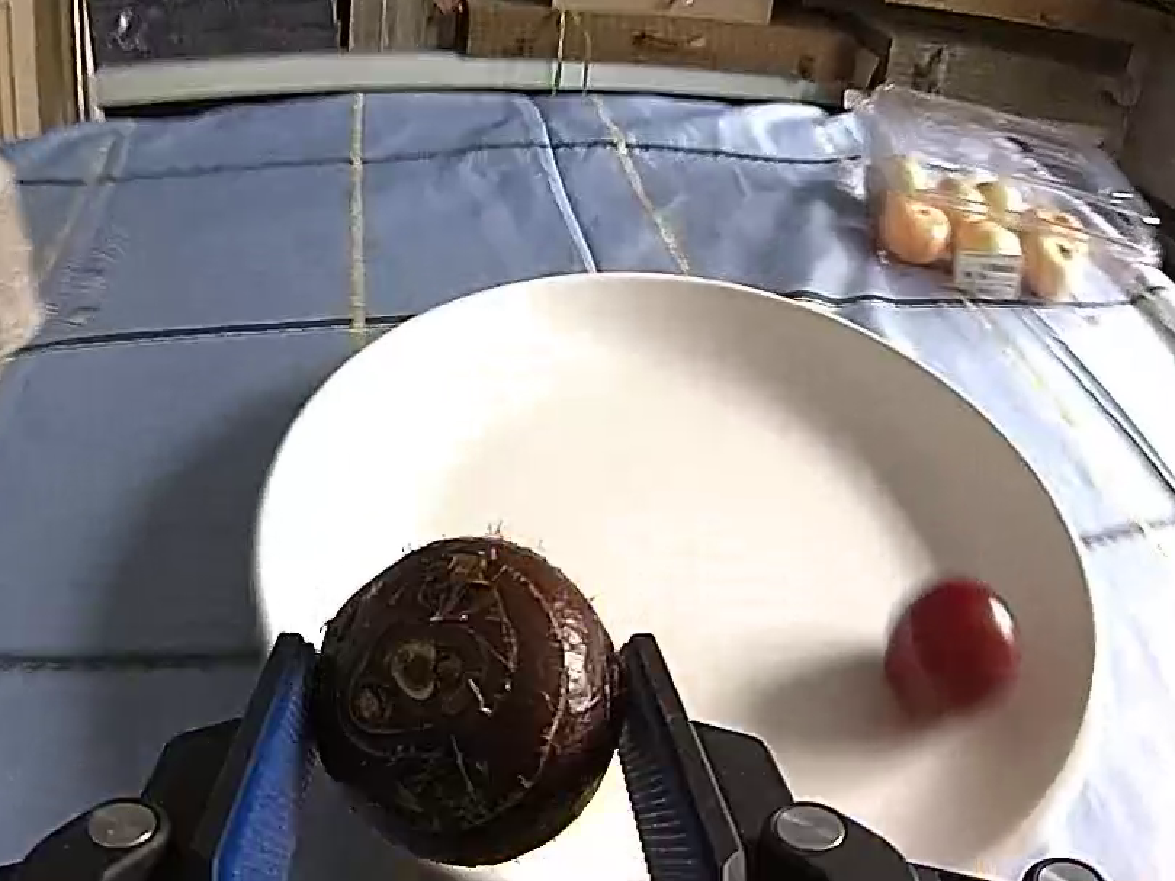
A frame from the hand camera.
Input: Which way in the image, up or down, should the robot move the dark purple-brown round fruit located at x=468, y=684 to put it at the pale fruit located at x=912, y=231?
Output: up
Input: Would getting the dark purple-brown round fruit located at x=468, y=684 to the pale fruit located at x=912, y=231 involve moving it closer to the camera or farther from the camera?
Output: farther
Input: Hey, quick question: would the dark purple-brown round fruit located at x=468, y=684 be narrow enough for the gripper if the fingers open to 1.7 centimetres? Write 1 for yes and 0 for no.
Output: 0
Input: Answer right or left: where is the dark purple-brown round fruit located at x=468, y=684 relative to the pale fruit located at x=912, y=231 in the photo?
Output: left
